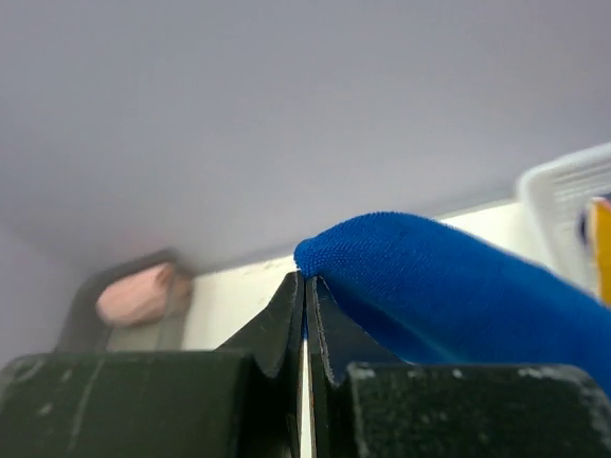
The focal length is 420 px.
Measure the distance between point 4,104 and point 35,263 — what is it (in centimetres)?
40.0

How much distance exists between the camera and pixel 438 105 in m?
0.54

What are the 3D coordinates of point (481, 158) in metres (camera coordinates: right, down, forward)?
(0.258, -0.104, 0.607)

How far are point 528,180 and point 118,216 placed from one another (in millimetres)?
698

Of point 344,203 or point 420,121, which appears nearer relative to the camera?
point 420,121

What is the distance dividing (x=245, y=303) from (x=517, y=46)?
0.62 m

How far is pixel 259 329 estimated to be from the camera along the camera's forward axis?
0.303 ft

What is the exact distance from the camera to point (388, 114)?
22.00 inches

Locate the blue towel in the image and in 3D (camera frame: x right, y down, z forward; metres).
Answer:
(438,279), at (0.048, 0.018, 0.149)

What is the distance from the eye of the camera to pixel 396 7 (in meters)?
0.45

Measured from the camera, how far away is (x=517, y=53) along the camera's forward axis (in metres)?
0.48

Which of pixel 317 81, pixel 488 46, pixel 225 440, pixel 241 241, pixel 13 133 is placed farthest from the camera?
pixel 241 241

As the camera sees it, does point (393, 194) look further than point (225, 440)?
Yes

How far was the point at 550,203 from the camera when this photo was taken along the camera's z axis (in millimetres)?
547

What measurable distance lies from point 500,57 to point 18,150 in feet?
2.35

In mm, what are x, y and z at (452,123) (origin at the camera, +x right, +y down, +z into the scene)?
(200, -144, 563)

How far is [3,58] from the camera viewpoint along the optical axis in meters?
0.53

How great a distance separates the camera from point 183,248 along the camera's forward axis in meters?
0.86
